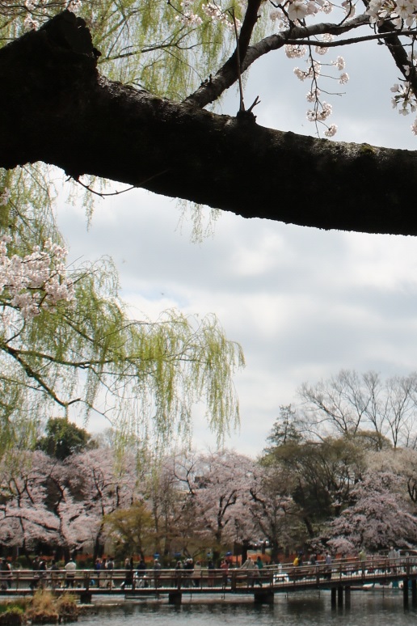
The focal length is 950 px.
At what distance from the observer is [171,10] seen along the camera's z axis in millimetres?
4423

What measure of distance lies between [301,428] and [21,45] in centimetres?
4211

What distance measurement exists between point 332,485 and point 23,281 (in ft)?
108

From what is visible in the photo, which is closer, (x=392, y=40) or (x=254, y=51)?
(x=254, y=51)

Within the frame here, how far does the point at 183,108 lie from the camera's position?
2122 mm

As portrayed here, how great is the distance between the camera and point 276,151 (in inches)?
81.7

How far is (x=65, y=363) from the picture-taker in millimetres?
9682

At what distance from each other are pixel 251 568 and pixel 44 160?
3175 centimetres

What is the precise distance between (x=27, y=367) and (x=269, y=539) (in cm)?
3353

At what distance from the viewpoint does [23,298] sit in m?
6.59

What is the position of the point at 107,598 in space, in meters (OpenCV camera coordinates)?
(-3.05, 8.81, 31.87)

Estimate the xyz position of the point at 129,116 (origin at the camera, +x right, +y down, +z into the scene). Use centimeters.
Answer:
(-17, -43, 207)

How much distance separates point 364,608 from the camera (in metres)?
30.5

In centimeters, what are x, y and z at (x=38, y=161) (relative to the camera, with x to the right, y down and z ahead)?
(-38, -34, 215)

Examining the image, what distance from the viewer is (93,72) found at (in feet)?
6.67

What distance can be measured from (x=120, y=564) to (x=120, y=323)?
27422 millimetres

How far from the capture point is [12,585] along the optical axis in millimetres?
31128

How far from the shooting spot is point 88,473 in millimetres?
39631

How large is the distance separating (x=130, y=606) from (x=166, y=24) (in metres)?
22.9
